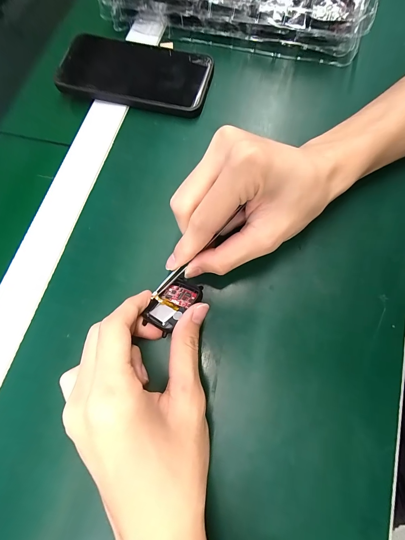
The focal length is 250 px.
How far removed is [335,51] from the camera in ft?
0.879

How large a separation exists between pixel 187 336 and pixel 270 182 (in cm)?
11.5

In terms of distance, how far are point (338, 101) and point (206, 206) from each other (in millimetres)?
226

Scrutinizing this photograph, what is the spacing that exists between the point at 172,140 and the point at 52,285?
181 mm

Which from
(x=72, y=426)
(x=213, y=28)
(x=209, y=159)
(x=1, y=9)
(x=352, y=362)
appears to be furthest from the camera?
(x=1, y=9)

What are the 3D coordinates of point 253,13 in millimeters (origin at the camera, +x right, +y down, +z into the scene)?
(54, -271, 267)

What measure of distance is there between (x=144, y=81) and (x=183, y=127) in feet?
0.216

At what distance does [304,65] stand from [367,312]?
0.899ft

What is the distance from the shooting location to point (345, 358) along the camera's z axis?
19.9 centimetres

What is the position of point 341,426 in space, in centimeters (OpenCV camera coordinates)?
(10.1, 11.5, 18.5)

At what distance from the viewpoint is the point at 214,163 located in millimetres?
165

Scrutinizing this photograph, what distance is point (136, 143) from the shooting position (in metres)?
0.260

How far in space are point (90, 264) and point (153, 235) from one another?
6.2 cm

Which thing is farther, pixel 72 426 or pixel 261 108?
pixel 261 108

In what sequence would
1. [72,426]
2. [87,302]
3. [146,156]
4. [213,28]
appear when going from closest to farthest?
[72,426] < [87,302] < [146,156] < [213,28]

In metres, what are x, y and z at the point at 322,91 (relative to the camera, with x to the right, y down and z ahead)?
(0.130, -0.193, 0.273)

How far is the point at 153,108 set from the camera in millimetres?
265

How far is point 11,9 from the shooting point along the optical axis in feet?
1.812

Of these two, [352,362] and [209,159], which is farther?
[352,362]

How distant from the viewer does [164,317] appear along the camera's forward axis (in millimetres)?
192

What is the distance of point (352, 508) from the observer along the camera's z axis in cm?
17.3

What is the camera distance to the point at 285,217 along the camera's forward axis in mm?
174

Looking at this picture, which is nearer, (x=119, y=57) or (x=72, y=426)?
(x=72, y=426)
